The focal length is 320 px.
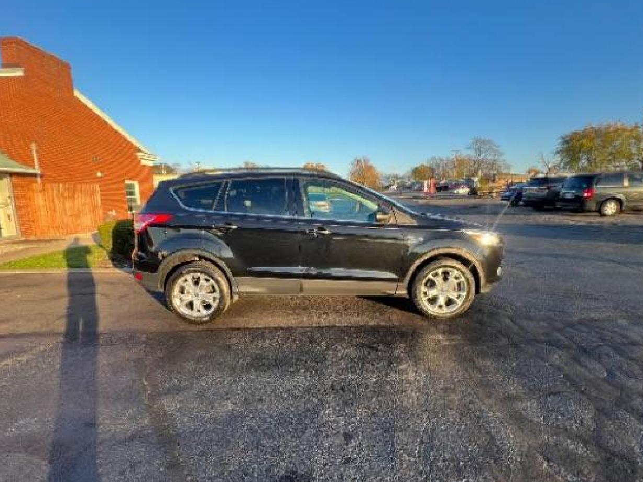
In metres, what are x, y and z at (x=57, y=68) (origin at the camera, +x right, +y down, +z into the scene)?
(-11.50, -7.48, 14.16)

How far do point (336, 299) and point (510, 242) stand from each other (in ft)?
21.9

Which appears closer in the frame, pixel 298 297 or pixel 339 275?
pixel 339 275

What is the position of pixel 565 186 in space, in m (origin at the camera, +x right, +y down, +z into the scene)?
(11.40, -2.51, 15.35)

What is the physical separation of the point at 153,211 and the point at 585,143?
1945 inches

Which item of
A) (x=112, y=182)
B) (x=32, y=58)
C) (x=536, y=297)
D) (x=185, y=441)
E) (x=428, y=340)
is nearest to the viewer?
(x=185, y=441)

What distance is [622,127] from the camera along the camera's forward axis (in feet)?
121

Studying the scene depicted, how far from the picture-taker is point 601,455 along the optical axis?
2.03m

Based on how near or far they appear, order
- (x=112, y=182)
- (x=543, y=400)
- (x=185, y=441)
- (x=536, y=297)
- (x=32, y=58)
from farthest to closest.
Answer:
(x=112, y=182) → (x=32, y=58) → (x=536, y=297) → (x=543, y=400) → (x=185, y=441)

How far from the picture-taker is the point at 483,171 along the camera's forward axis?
6536 cm

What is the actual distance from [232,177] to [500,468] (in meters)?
3.88

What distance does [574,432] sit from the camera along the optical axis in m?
2.23

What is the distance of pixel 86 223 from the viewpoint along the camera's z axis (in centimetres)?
1335

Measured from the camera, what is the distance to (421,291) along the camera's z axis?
13.4 ft

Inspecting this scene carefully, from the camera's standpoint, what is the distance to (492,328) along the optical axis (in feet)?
12.5

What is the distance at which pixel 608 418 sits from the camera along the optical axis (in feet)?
7.69

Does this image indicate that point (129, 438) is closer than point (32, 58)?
Yes

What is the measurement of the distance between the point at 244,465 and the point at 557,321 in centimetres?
394

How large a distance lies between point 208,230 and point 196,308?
1.02 m

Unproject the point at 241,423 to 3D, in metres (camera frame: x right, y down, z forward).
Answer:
(-0.59, 1.34, 2.34)

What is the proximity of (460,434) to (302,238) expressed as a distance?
255 centimetres

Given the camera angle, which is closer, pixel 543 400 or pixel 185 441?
pixel 185 441

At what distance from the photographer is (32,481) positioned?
187cm
